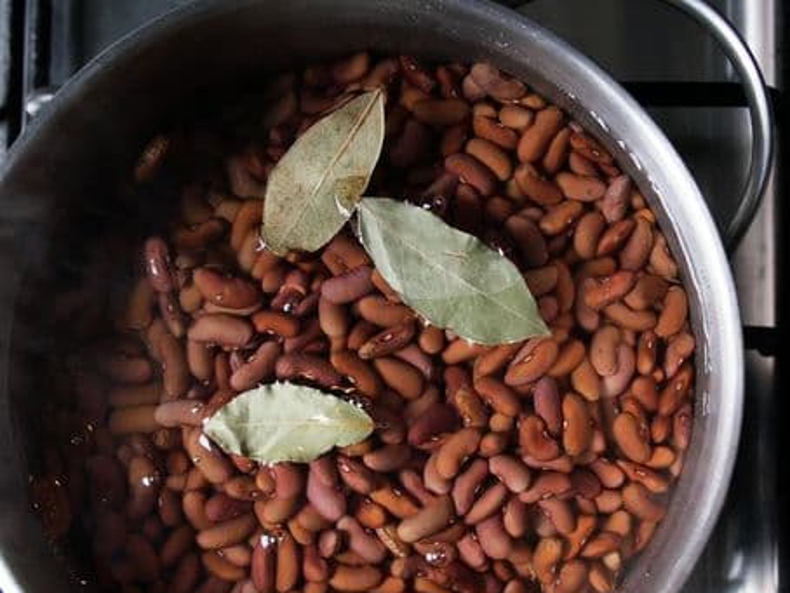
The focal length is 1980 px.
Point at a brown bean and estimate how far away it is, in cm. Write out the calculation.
Location: (221, 331)
Endpoints: (188, 329), (253, 333)
Apparent size = √((253 − 188)² + (333 − 329)²) = 65 px
Real size ≈ 1.8 cm
Depth = focal length × real size ÷ apparent size = 1980 × 1.8 ÷ 65 = 54.8 cm
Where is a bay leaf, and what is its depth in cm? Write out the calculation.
Location: (448, 273)
Endpoints: (357, 211), (545, 334)
Apparent size = √((545 − 357)² + (334 − 211)²) = 225 px
Real size ≈ 6.1 cm
Depth = focal length × real size ÷ apparent size = 1980 × 6.1 ÷ 225 = 53.7 cm
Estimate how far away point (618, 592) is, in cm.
56.1
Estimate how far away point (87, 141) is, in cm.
55.4
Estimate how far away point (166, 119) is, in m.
0.57
